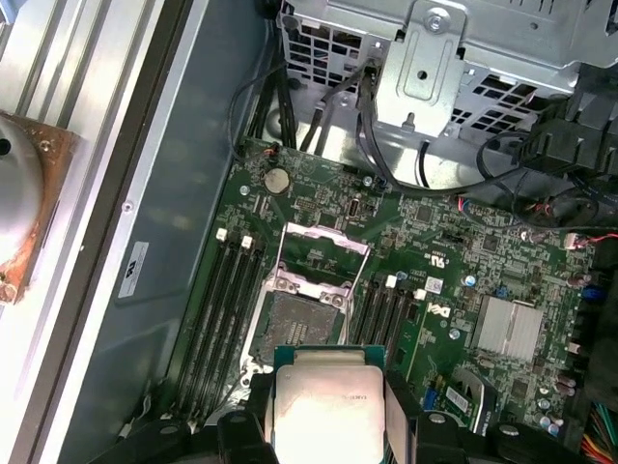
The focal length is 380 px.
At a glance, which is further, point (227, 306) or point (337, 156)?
point (337, 156)

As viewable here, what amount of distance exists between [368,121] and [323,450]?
0.191 meters

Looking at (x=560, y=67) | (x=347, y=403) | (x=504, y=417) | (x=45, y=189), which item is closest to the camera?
(x=347, y=403)

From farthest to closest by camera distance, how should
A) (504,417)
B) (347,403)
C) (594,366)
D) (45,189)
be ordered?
1. (45,189)
2. (504,417)
3. (594,366)
4. (347,403)

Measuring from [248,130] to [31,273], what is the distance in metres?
0.225

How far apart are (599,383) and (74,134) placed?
46.1 centimetres

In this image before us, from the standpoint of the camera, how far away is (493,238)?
0.310 metres

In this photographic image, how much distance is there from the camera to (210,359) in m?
0.299

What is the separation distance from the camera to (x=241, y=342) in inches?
11.95

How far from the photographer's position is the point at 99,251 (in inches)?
6.30

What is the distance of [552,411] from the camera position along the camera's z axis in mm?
298

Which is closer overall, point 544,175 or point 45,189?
point 544,175

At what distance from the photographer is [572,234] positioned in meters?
0.305

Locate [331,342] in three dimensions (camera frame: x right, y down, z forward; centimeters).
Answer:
(1.9, 8.4, 30.2)

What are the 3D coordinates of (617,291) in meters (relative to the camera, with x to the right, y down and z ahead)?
(0.225, 0.040, 0.275)

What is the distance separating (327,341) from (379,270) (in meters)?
0.070

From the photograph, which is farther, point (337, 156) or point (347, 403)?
point (337, 156)

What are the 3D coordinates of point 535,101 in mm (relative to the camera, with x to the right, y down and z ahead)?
(156, -91, 258)

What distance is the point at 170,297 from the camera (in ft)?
0.878

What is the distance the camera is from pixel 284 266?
1.011 ft

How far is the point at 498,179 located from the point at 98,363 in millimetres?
293

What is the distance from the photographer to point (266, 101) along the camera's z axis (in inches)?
13.14

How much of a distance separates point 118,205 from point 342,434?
13.0 cm
